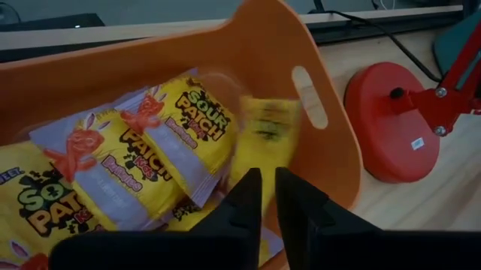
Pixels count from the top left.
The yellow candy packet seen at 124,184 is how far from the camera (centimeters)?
roughly 12.5 centimeters
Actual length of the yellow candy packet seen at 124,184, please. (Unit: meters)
roughly 0.076 meters
